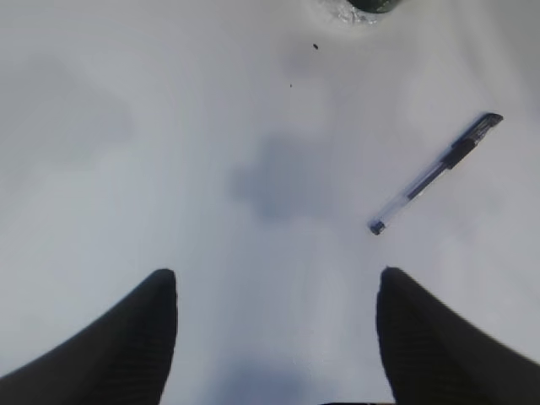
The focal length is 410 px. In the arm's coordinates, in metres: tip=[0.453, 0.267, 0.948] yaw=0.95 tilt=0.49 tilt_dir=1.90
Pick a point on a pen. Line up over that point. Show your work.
Pen: pixel (490, 120)
Going straight down, the gripper lands at: (199, 239)
Gap right in the image ≈ 0.238 m
Gap up in the image ≈ 0.095 m
Image right, in the arm's axes = (cos(yaw), sin(yaw)) = (cos(0.95), sin(0.95)) = (0.582, 0.813)
Image up, in the arm's axes = (-sin(yaw), cos(yaw)) = (-0.813, 0.582)
Move = gap right × image right + gap up × image up = 0.238 × (0.582, 0.813) + 0.095 × (-0.813, 0.582) = (0.061, 0.249) m
Goal = tip + move = (0.453, 0.267) + (0.061, 0.249) = (0.514, 0.516) m
Length of the move = √(0.061² + 0.249²) = 0.256 m
Lined up before the move (within 0.02 m)? 0.256 ≥ 0.02, so no
